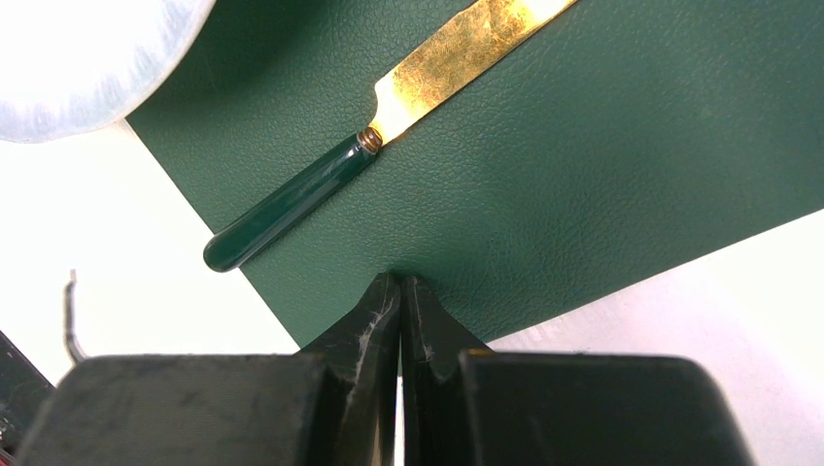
the knife handle at [261, 225] camera range (centimeters): 15
